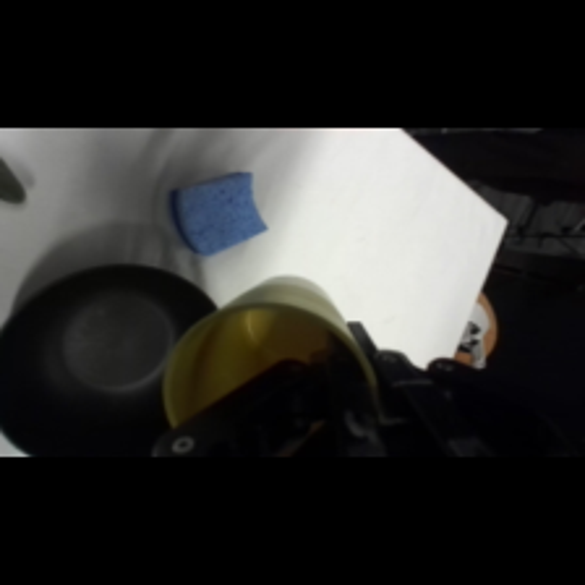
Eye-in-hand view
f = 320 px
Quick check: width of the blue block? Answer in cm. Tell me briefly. The width of the blue block is 7.2 centimeters.
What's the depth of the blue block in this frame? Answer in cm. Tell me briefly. The range from the camera to the blue block is 27.6 centimeters.
